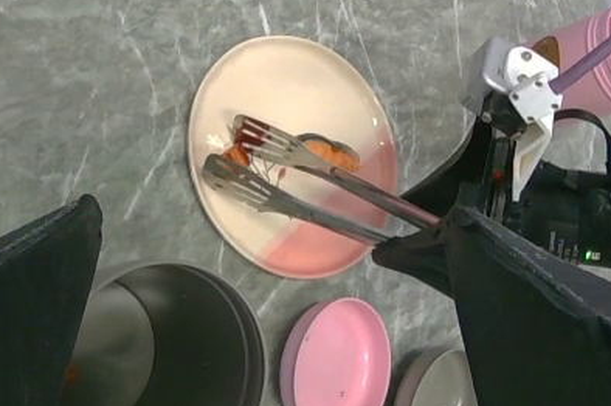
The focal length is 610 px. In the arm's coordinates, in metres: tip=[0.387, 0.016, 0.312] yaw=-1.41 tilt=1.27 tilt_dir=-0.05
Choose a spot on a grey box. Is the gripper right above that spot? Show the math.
Grey box: pixel (151, 381)
Where the gripper would land: (32, 293)
Offset right in the picture ≈ 0.080 m
Offset up in the picture ≈ -0.054 m
Picture right, in the arm's axes = (cos(yaw), sin(yaw)) = (cos(-1.41), sin(-1.41)) = (0.160, -0.987)
Picture up, in the arm's axes = (-sin(yaw), cos(yaw)) = (0.987, 0.160)
Move = offset right × picture right + offset up × picture up = 0.080 × (0.160, -0.987) + (-0.054) × (0.987, 0.160) = (-0.040, -0.088) m
Target = tip + move = (0.387, 0.016) + (-0.040, -0.088) = (0.347, -0.072) m
Distance to move = √((-0.040)² + (-0.088)²) = 0.097 m
Lined up (within 0.02 m)? 0.097 ≥ 0.02, so no
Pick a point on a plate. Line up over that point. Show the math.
Plate: pixel (314, 87)
Where the gripper would land: (32, 293)
Offset right in the picture ≈ 0.209 m
Offset up in the picture ≈ 0.192 m
Picture right, in the arm's axes = (cos(yaw), sin(yaw)) = (cos(-1.41), sin(-1.41)) = (0.160, -0.987)
Picture up, in the arm's axes = (-sin(yaw), cos(yaw)) = (0.987, 0.160)
Move = offset right × picture right + offset up × picture up = 0.209 × (0.160, -0.987) + 0.192 × (0.987, 0.160) = (0.223, -0.176) m
Target = tip + move = (0.387, 0.016) + (0.223, -0.176) = (0.610, -0.160) m
Distance to move = √(0.223² + (-0.176)²) = 0.284 m
Lined up before moving (within 0.02 m)? 0.284 ≥ 0.02, so no
